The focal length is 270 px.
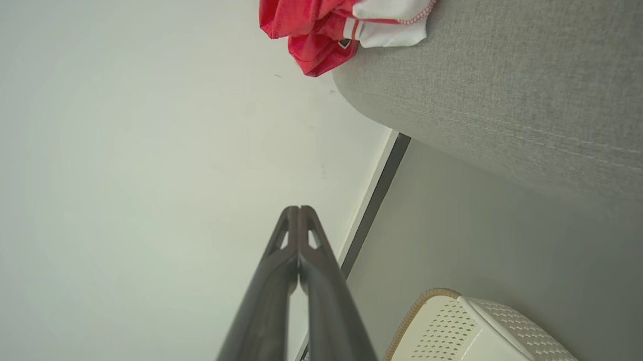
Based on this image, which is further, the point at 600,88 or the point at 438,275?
the point at 438,275

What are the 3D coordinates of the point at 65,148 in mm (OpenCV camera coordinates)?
(-535, -70, 523)

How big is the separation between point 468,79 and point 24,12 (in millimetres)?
690

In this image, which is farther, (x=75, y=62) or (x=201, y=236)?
(x=201, y=236)

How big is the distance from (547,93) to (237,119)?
1.785 ft

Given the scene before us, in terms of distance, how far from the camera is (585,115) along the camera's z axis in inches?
5.08

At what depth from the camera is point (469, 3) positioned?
0.180m

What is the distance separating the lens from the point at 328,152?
2.193ft

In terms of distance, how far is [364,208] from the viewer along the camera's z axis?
75.0cm

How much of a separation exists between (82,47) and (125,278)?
1.851 feet

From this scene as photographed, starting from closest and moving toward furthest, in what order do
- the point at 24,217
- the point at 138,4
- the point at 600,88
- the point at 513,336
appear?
the point at 600,88, the point at 513,336, the point at 138,4, the point at 24,217

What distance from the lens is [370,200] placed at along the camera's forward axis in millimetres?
752

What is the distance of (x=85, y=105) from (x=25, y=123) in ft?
0.416

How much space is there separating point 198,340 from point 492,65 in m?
1.039

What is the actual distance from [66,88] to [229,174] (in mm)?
344

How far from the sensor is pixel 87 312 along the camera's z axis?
686 mm

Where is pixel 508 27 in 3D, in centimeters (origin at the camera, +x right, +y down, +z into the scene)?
(10.5, -8.6, 15.7)

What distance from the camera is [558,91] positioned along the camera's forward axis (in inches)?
5.40

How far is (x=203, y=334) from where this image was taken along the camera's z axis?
824 mm

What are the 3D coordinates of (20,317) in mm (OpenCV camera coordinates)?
(-860, 386, 639)

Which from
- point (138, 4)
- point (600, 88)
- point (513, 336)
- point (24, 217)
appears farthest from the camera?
point (24, 217)

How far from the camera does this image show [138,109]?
53.3cm

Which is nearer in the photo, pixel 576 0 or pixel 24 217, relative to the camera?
pixel 576 0
